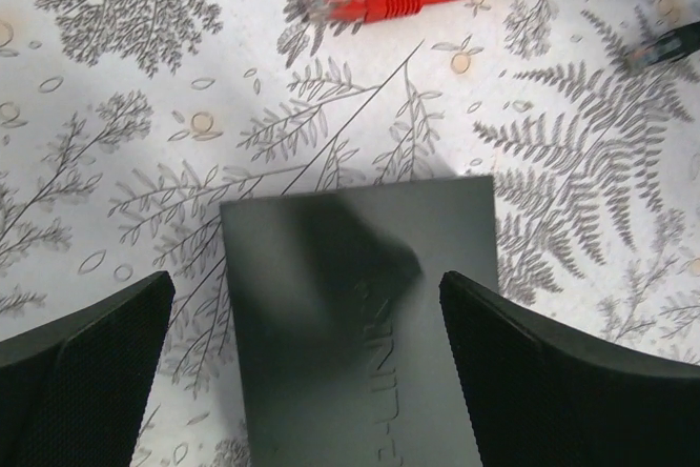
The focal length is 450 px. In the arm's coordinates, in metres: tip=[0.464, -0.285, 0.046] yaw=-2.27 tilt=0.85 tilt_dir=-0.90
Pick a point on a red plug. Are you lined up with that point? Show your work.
Red plug: pixel (372, 1)
Spot straight below the gripper: (305, 274)
Offset right in the image: about 0.028 m
Offset up in the image: about 0.098 m
Image right, in the arm's axes = (cos(yaw), sin(yaw)) = (cos(-2.27), sin(-2.27)) = (-0.644, -0.765)
Image up, in the arm's axes = (-sin(yaw), cos(yaw)) = (0.765, -0.644)
Move = offset right * image right + offset up * image up = 0.028 * (-0.644, -0.765) + 0.098 * (0.765, -0.644) = (0.057, -0.085) m
New position = tip + move = (0.464, -0.285) + (0.057, -0.085) = (0.521, -0.370) m
Distance to move = sqrt(0.057^2 + (-0.085)^2) = 0.102 m
Lined up (within 0.02 m)? 0.102 >= 0.02, so no
